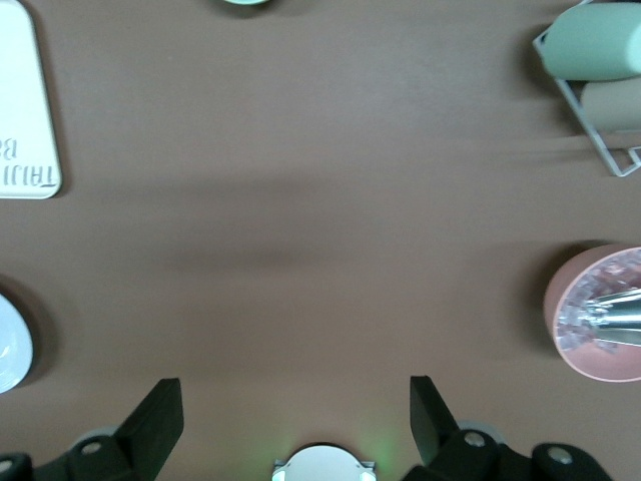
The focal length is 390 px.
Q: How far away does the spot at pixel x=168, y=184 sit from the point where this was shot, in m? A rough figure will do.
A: The distance from the camera to the spot at pixel x=168, y=184 is 0.57m.
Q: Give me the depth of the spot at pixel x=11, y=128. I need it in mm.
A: The spot at pixel x=11, y=128 has a depth from the camera of 551mm.
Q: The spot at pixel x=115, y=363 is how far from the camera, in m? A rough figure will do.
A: The z-distance from the camera to the spot at pixel x=115, y=363 is 0.66m.
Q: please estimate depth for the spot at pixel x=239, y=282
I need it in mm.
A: Looking through the camera, the spot at pixel x=239, y=282 is about 607mm away.
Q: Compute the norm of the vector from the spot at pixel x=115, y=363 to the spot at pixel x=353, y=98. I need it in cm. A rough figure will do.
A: distance from the spot at pixel x=115, y=363 to the spot at pixel x=353, y=98 is roughly 58cm
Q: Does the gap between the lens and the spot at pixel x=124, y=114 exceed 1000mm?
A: nope
